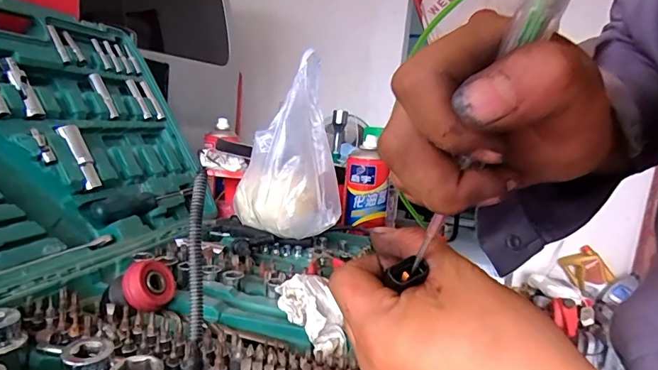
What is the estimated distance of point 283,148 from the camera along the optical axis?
0.48 metres

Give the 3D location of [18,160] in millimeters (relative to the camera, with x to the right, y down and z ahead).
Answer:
(-309, -24, 418)

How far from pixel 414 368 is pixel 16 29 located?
541 mm

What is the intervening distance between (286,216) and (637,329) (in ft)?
1.10

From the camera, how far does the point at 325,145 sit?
0.53 meters

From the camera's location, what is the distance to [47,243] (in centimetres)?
40.1

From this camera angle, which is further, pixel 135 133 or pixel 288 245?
pixel 135 133

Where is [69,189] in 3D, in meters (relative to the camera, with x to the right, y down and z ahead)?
(-0.282, 0.005, 0.458)

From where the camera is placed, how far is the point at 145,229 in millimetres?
513

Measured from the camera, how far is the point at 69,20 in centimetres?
56.1

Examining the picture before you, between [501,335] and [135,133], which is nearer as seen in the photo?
[501,335]

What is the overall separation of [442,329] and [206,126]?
2435 millimetres

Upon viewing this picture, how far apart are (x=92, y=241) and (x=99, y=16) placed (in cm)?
249.5

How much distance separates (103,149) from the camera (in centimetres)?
52.7

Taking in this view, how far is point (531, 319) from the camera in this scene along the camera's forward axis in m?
0.19

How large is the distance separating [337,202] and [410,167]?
1.137 feet

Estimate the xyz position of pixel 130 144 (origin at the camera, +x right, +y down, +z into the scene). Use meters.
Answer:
(-0.272, -0.055, 0.585)

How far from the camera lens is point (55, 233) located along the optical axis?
16.34 inches

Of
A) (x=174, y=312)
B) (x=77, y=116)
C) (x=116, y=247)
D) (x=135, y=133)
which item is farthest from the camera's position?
(x=135, y=133)

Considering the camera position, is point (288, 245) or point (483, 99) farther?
point (288, 245)

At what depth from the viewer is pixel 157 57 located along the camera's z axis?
6.499 ft

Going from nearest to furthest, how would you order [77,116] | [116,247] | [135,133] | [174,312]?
[174,312] < [116,247] < [77,116] < [135,133]

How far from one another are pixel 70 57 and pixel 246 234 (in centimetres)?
31.5
